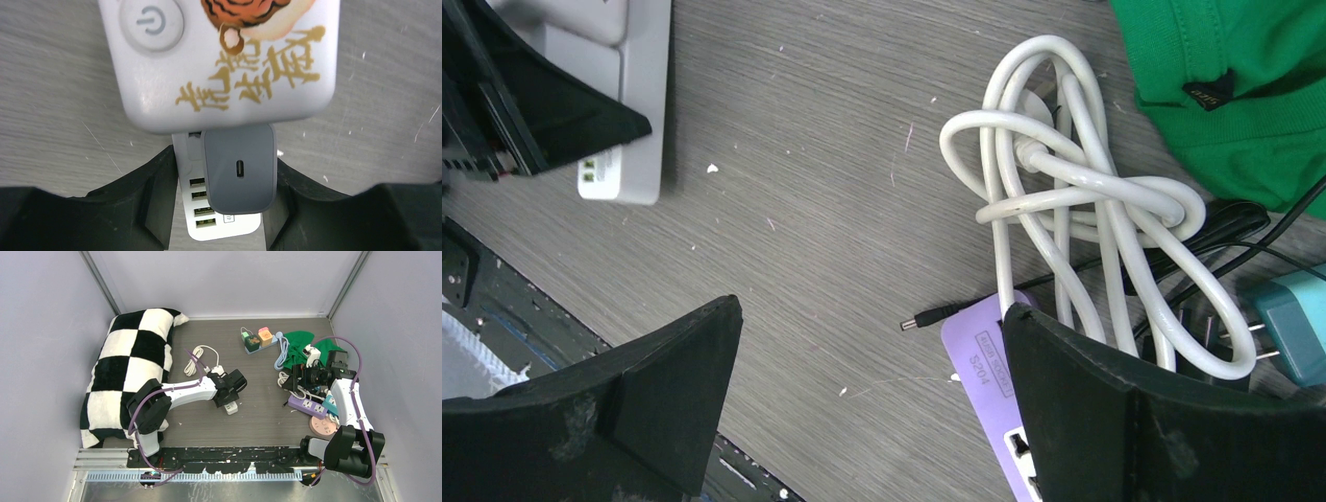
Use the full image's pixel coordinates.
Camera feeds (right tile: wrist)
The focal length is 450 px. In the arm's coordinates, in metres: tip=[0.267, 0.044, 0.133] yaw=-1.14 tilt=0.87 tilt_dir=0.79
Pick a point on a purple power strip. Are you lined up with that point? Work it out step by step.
Purple power strip: at (980, 361)
Going straight down, the gripper lands at: (955, 271)
Offset right in the picture ≈ 0.021 m
Offset up in the picture ≈ -0.039 m
Picture right, in the arm's axes = (cos(yaw), sin(yaw)) = (cos(-1.14), sin(-1.14)) = (0.418, -0.909)
Picture up, in the arm's axes = (-sin(yaw), cos(yaw)) = (0.909, 0.418)
Move = offset right × picture right + offset up × picture up = 0.021 × (0.418, -0.909) + (-0.039) × (0.909, 0.418) = (-0.027, -0.035) m
New position = tip + move = (0.267, 0.044) + (-0.027, -0.035) = (0.240, 0.009) m
Distance to move = √((-0.027)² + (-0.035)²) = 0.044 m
Lined up (within 0.02 m)? 0.044 ≥ 0.02, so no
